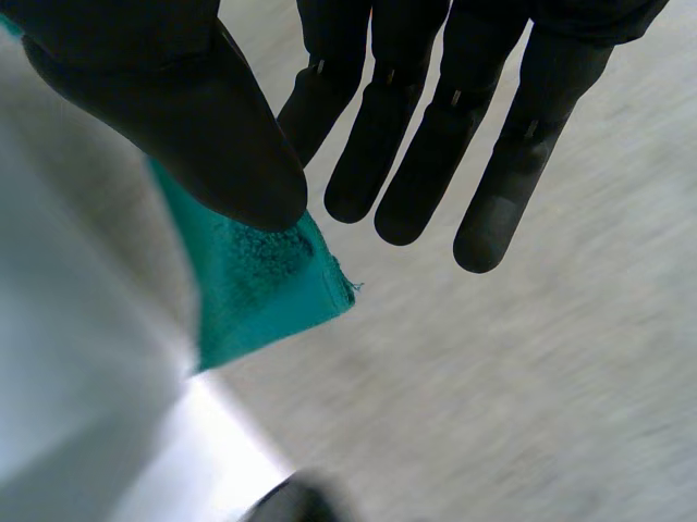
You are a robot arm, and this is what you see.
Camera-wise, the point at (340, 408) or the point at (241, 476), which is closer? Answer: the point at (241, 476)
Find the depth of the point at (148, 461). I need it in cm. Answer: about 35.2 cm
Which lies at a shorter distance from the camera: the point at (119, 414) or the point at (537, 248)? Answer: the point at (119, 414)
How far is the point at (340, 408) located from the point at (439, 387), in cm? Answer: about 11.9 cm
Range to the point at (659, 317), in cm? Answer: about 47.1 cm
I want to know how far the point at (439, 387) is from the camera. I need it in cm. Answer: about 50.2 cm
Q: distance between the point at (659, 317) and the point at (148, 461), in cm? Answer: about 53.5 cm
